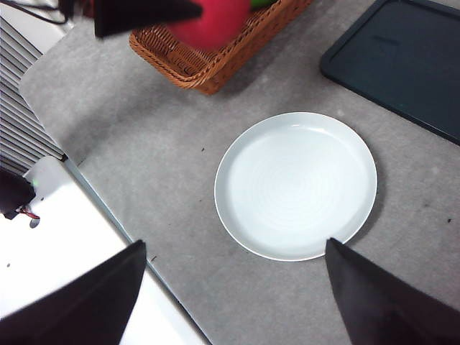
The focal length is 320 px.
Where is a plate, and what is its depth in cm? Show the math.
Position in the image: (296, 185)
Edge pixels: (214, 186), (376, 186)
Size in the image = 376 - 214 = 162 px
True size: about 18.6 cm
Distance = focal length * true size / size in the image = 320 * 18.6 / 162 = 36.7 cm
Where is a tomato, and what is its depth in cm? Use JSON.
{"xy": [216, 21], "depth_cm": 28.5}
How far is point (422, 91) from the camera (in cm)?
38.0
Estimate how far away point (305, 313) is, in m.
0.33
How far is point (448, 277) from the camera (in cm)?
30.0
